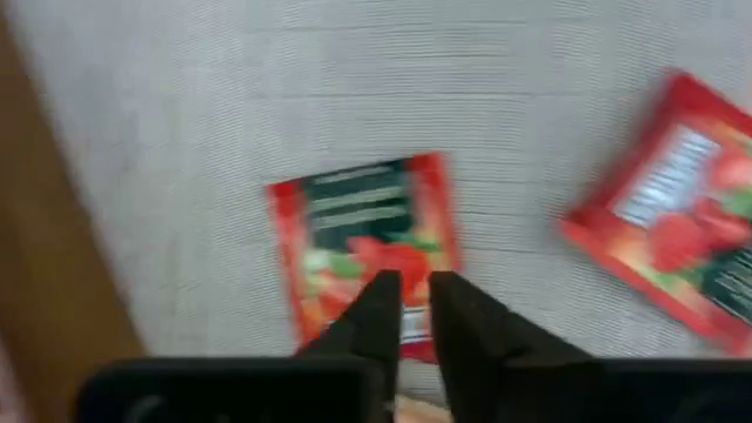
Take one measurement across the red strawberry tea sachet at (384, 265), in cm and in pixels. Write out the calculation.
Actual size ≈ 6.6 cm
Endpoints: (288, 285), (457, 251)
Apparent size = sqrt((457 - 288)^2 + (285 - 251)^2) = 172 px
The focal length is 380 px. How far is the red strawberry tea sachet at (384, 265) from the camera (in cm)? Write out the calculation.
Depth = focal length * actual size / apparent size = 380 * 6.6 / 172 = 14.6 cm
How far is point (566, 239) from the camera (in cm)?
13.4
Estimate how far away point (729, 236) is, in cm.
12.2
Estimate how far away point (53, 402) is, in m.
0.158
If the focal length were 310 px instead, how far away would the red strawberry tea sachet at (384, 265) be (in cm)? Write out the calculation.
Depth = focal length * actual size / apparent size = 310 * 6.6 / 172 = 11.9 cm
